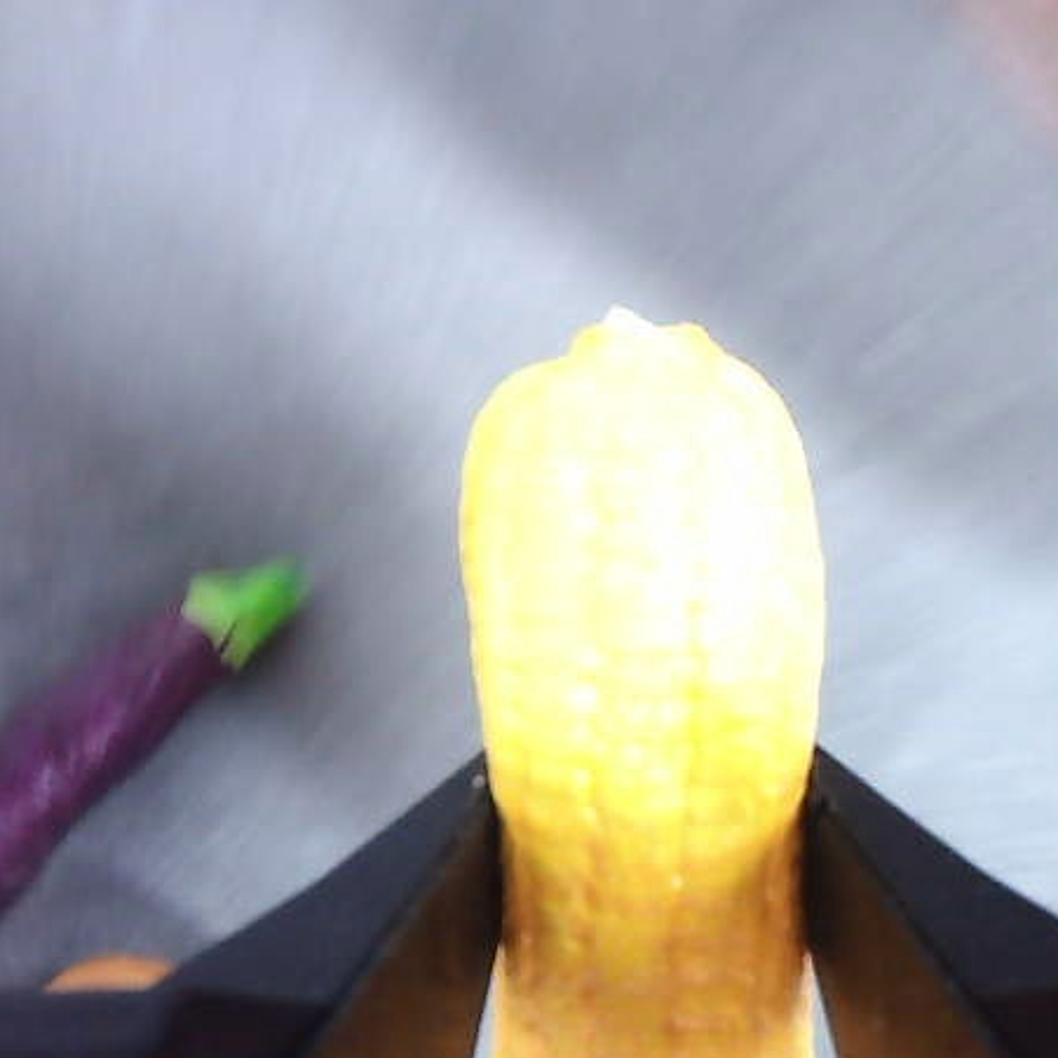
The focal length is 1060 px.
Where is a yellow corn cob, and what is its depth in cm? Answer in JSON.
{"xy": [641, 550], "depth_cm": 11.5}
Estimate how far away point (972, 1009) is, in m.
0.10
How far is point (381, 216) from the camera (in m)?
0.37
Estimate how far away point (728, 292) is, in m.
0.38
